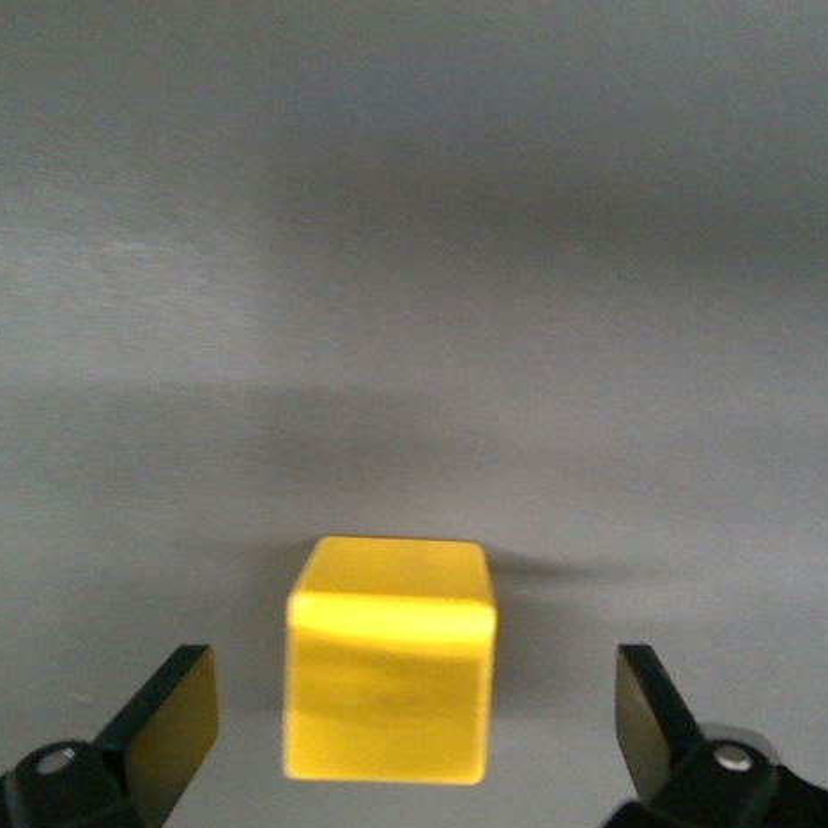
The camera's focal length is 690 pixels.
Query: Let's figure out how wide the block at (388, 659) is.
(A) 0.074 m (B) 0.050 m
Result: B
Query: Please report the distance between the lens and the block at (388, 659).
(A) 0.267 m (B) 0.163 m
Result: B
